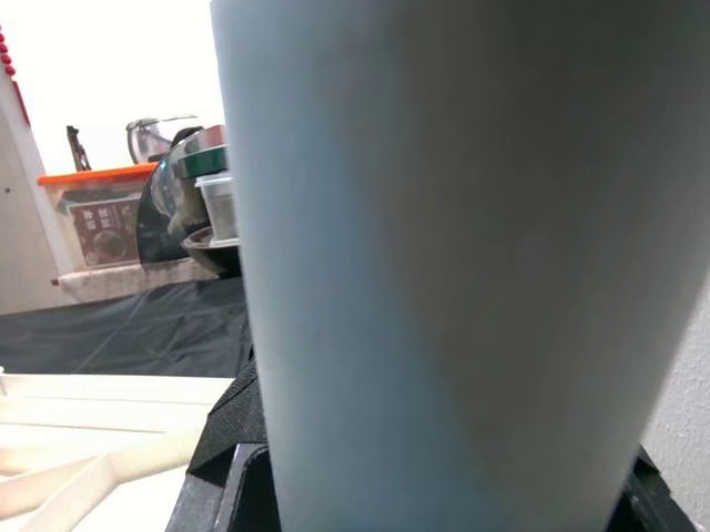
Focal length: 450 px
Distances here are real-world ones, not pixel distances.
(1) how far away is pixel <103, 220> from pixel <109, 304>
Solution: I get 44.2 cm.
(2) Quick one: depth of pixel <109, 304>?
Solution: About 91.8 cm from the camera.
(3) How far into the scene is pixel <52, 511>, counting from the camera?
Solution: Close to 33.1 cm.
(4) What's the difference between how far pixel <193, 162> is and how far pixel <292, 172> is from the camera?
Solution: Approximately 92.3 cm.
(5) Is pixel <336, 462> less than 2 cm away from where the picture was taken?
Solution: No
